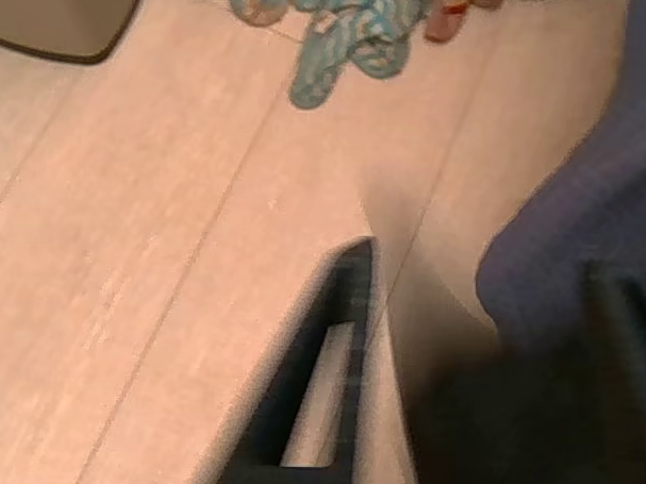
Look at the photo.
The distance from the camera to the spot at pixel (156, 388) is 697 mm.
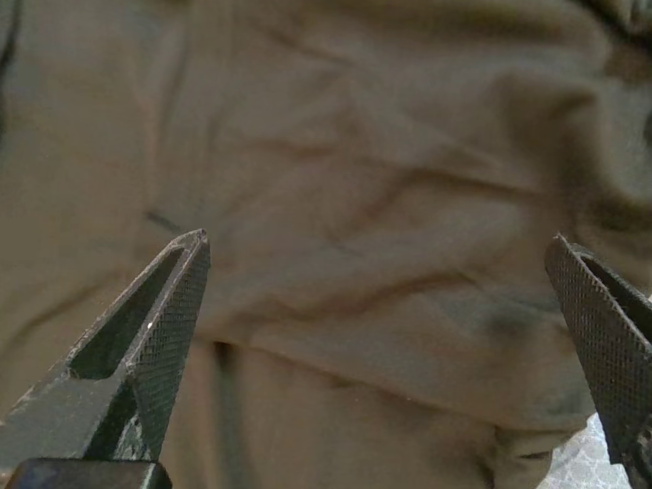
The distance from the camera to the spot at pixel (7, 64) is 202 mm.
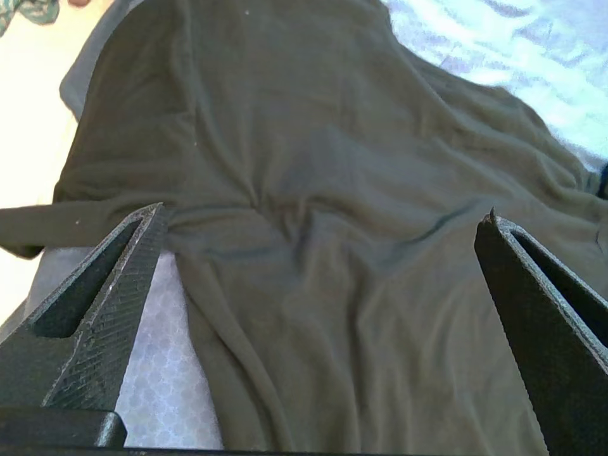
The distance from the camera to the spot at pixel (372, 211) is 300 mm.
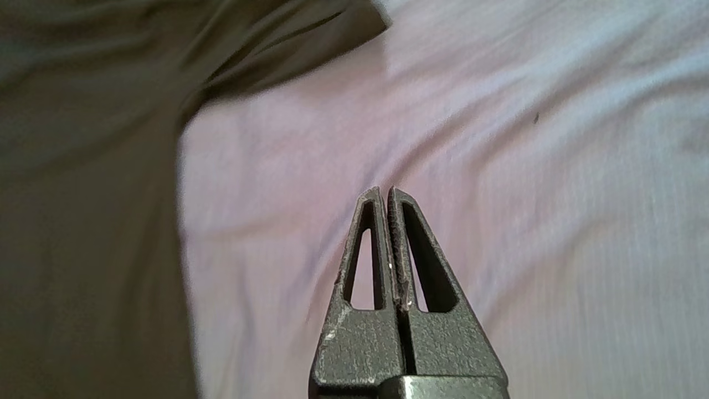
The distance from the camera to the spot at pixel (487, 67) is 252 mm.
